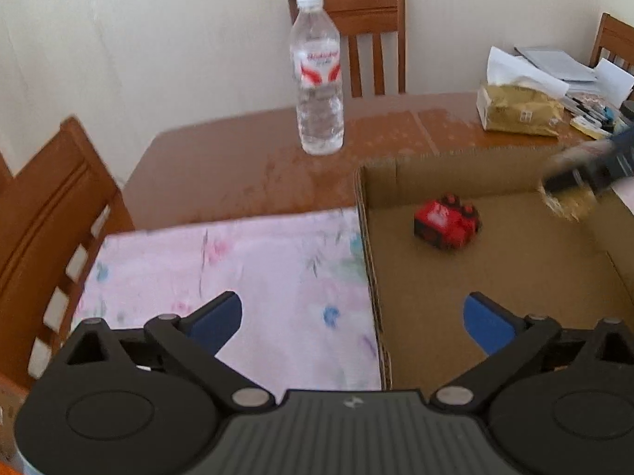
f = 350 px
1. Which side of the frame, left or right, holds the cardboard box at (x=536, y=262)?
Right.
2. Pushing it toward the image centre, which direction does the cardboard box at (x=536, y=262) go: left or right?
Left.
